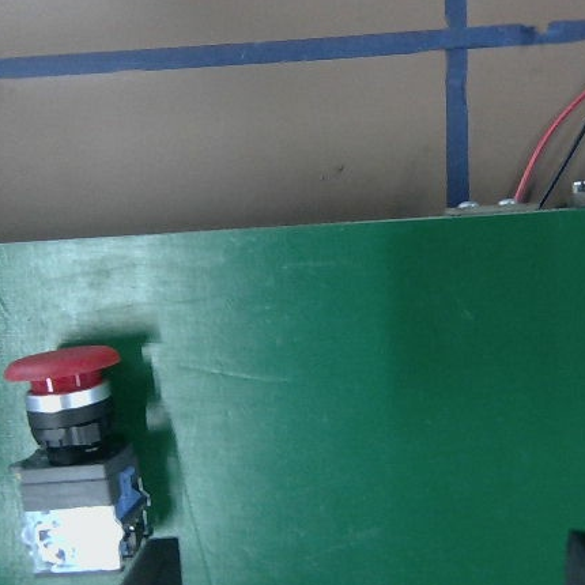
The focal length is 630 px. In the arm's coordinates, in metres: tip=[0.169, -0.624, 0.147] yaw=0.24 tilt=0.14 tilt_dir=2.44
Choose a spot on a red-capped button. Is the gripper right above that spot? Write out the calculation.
Red-capped button: at (67, 369)
Going straight down, the gripper lands at: (371, 472)
Gap right in the picture ≈ -0.108 m
Gap up in the picture ≈ 0.043 m
Picture right, in the arm's axes = (cos(yaw), sin(yaw)) = (cos(0.24), sin(0.24)) = (0.971, 0.238)
Picture up, in the arm's axes = (-sin(yaw), cos(yaw)) = (-0.238, 0.971)
Move = gap right × picture right + gap up × picture up = -0.108 × (0.971, 0.238) + 0.043 × (-0.238, 0.971) = (-0.115, 0.016) m
Target = tip + move = (0.169, -0.624) + (-0.115, 0.016) = (0.054, -0.608) m
Distance to move = √((-0.115)² + 0.016²) = 0.116 m
Lined up (within 0.02 m)? 0.116 ≥ 0.02, so no
